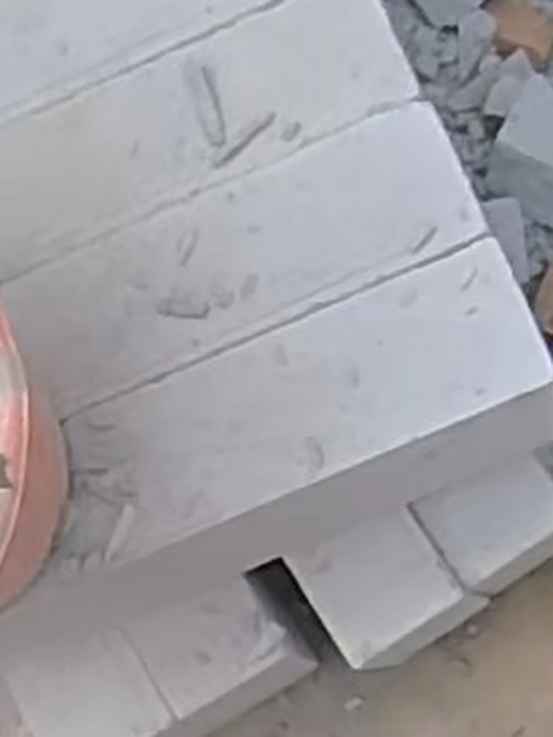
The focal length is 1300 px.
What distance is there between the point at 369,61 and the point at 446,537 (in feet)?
1.097

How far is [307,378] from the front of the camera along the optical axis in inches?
30.54

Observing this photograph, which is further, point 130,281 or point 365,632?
point 365,632

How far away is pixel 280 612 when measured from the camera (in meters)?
0.954

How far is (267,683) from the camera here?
1082 mm

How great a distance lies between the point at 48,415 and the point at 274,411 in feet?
0.447

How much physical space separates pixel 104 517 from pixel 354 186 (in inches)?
9.82

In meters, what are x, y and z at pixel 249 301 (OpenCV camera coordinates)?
(-0.016, -0.039, 0.794)

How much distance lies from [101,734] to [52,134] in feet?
1.406

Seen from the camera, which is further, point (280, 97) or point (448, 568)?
point (448, 568)

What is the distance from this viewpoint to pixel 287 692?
1100mm

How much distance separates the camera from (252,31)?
0.833 meters

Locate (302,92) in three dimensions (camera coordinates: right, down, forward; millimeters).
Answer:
(16, -168, 818)

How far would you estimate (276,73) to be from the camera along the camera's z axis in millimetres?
823

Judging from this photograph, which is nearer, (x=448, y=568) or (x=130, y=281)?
(x=130, y=281)

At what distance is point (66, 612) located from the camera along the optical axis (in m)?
0.964

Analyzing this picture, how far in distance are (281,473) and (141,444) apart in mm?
87

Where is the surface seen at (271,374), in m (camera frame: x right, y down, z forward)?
(-0.003, 0.005, 0.781)

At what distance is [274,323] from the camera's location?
2.584ft

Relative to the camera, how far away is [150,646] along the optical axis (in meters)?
0.955
